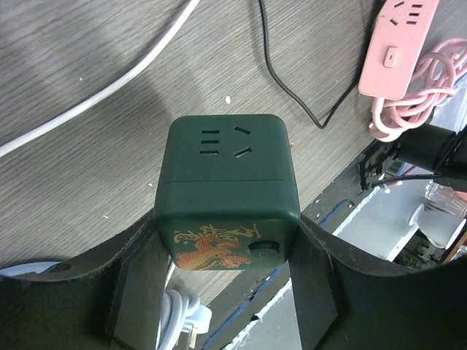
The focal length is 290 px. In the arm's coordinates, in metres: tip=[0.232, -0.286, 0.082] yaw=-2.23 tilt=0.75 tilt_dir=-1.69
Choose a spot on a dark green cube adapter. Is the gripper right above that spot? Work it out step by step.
Dark green cube adapter: pixel (228, 207)
Spot straight below the gripper: (227, 211)
Error right in the picture ≈ -0.023 m
Error up in the picture ≈ 0.030 m
Picture right, in the arm's axes = (cos(yaw), sin(yaw)) = (cos(-2.23), sin(-2.23)) = (-0.612, -0.790)
Picture up, in the arm's axes = (-sin(yaw), cos(yaw)) = (0.790, -0.612)
Move = error right × picture right + error up × picture up = -0.023 × (-0.612, -0.790) + 0.030 × (0.790, -0.612) = (0.038, 0.000) m
Goal = tip + move = (0.232, -0.286) + (0.038, 0.000) = (0.270, -0.286) m
Length of the move = √(0.038² + 0.000²) = 0.038 m
Lined up (within 0.02 m)? 0.038 ≥ 0.02, so no
